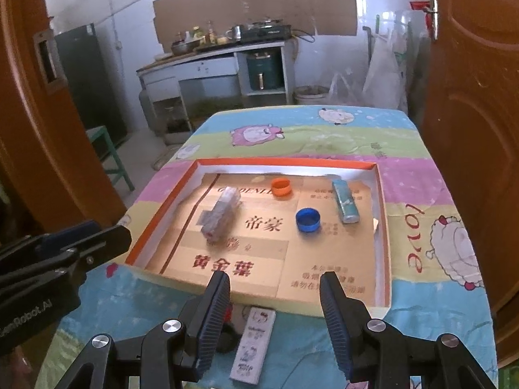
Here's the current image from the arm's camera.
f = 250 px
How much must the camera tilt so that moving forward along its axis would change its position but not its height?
39 deg
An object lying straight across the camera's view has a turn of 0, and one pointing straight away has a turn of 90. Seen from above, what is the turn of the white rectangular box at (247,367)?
75 deg
